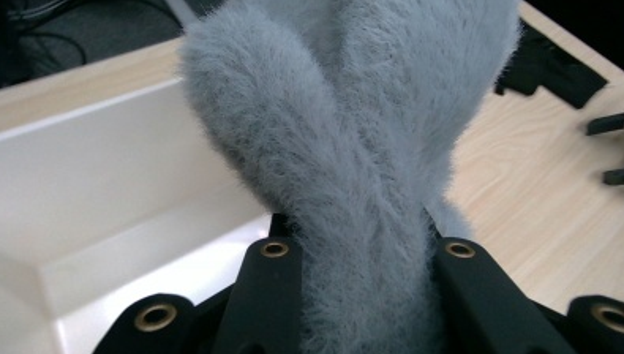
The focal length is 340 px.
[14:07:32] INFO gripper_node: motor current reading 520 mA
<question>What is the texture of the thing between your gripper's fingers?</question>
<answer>It looks soft and fuzzy, with short fibres like plush fur.</answer>
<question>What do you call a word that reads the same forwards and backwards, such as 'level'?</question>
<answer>A word that reads the same in both directions is called a palindrome.</answer>
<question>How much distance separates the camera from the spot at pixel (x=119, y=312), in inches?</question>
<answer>11.0 inches</answer>
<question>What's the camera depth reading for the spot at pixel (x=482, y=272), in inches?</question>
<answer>2.7 inches</answer>
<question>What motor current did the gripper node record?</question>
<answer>The gripper node recorded a motor current of 520 mA.</answer>
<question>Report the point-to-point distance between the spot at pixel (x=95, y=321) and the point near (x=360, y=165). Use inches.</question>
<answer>11.5 inches</answer>
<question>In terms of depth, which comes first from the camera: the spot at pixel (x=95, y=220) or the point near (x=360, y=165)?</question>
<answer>the point near (x=360, y=165)</answer>
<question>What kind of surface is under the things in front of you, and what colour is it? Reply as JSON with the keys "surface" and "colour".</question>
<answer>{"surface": "wood-grain tabletop", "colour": "light brown"}</answer>
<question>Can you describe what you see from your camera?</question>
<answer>My black gripper fingers are around a fluffy grey item that fills the middle of the view. A white open container is on the left, and a light table with some black items is on the right. Some dark cables are visible in the top left corner.</answer>
